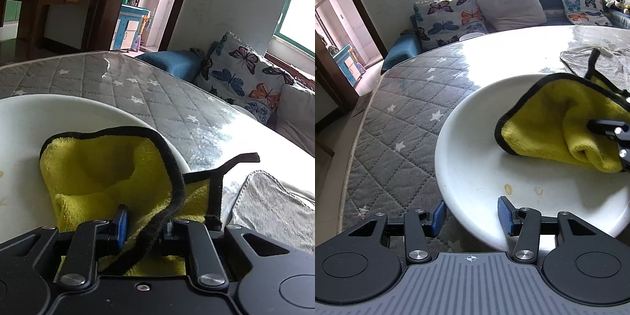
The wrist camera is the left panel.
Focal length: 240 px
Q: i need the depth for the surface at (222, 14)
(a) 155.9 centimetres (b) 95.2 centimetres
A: a
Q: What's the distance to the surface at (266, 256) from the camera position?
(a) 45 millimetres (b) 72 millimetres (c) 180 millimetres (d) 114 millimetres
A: b
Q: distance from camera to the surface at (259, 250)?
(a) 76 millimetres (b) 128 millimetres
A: a
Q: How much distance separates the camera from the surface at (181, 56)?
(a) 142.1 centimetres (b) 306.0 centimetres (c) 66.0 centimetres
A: a
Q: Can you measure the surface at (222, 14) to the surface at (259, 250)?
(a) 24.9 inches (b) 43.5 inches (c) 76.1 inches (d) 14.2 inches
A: c
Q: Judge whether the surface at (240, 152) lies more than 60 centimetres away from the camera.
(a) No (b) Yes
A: a
